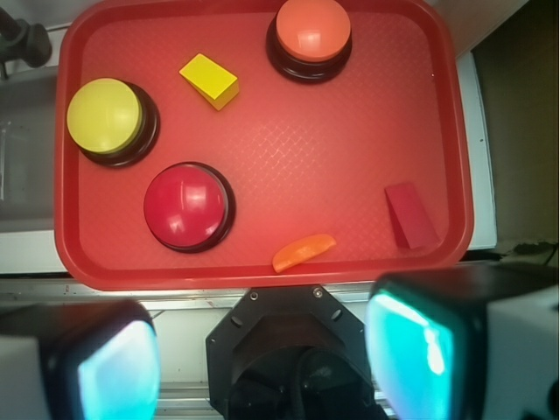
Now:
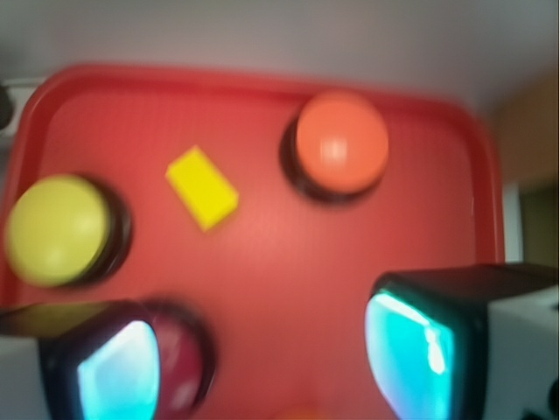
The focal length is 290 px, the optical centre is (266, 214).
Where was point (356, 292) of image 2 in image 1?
[340, 147]
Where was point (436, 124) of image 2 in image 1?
[394, 11]
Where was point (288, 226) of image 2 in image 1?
[280, 101]
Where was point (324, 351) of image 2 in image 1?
[319, 193]
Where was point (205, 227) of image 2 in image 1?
[216, 107]
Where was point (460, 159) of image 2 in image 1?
[418, 37]
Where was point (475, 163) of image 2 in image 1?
[430, 37]
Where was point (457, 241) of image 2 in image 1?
[421, 101]
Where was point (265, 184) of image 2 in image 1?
[258, 71]
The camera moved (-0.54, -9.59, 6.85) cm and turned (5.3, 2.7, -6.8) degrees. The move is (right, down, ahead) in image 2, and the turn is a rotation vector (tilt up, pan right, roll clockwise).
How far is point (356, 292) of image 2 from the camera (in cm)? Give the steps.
In image 1: (340, 147)
Lens distortion: small
With the camera's turn undone = (340, 147) rotated by (-5.3, -2.7, 6.8) degrees = (330, 183)
Parallax in y = 183 - 292 = -109 px
Pixels from centre = 183 - 214 = -31 px
Depth = (focal length × move down - pixels from centre × move ahead) / parallax = (290 × (-9.59) - (-31) × 6.85) / (-109) = (-2781.1 - (-212.35)) / (-109) = -2568.75 / (-109) = 23.6 cm
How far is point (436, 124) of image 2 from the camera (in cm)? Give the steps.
In image 1: (394, 11)
Lens distortion: too large to triangulate
Estimated depth ≈ 25.8 cm
